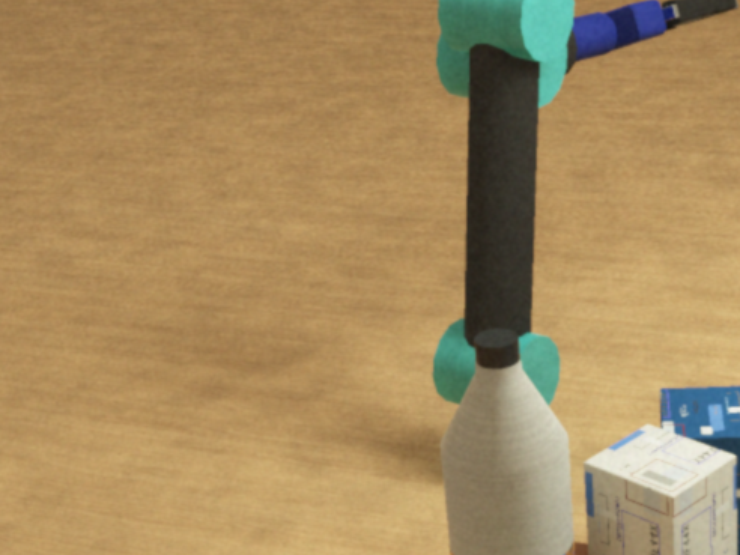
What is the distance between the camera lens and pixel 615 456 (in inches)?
45.57

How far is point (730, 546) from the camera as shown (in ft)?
3.818

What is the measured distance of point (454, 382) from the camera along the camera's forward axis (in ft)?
4.982

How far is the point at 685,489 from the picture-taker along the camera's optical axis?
1.108 meters

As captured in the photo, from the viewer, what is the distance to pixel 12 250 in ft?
7.379

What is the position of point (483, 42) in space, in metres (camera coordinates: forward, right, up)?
(1.431, 0.098, 0.202)

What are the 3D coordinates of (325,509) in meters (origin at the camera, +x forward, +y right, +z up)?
(1.533, -0.041, -0.214)

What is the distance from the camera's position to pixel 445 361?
1522 millimetres

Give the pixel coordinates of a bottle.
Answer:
[513,531]

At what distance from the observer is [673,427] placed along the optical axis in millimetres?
1278

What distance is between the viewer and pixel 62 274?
215.0 cm
